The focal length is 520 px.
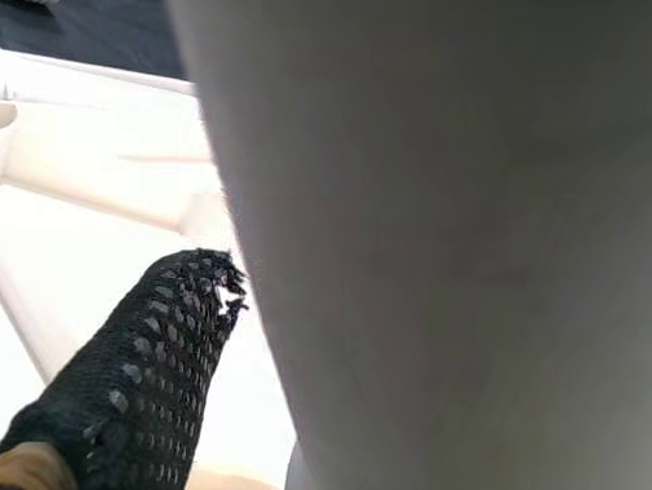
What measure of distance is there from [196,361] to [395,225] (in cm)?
4.1

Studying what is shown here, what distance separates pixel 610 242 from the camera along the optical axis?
0.158 ft

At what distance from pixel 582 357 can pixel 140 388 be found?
0.167 feet

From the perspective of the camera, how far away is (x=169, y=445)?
0.07 metres

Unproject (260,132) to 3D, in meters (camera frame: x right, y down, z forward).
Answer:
(-0.007, -0.012, 0.055)

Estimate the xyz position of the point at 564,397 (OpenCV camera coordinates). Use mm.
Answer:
(25, 16, 53)

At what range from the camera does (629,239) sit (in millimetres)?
48

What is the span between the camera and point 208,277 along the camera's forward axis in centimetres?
9.0

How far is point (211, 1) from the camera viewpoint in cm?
5.4

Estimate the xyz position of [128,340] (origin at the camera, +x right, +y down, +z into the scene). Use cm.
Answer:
(-2.6, 1.2, 6.9)

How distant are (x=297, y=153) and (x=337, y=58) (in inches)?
0.40

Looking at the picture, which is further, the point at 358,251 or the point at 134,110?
the point at 134,110

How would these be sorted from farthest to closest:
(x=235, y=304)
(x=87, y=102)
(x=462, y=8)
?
(x=87, y=102) > (x=235, y=304) > (x=462, y=8)

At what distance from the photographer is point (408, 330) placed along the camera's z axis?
0.06 meters

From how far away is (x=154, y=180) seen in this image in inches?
12.43

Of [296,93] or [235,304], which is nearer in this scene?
[296,93]

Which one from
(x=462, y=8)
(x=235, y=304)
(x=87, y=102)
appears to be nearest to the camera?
(x=462, y=8)

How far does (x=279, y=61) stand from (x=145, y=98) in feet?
1.05

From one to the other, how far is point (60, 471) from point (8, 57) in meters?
0.29

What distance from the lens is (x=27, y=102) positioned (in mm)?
272

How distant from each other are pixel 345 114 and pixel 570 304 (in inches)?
1.13

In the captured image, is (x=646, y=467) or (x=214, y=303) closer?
(x=646, y=467)

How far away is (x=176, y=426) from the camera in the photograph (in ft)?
0.23
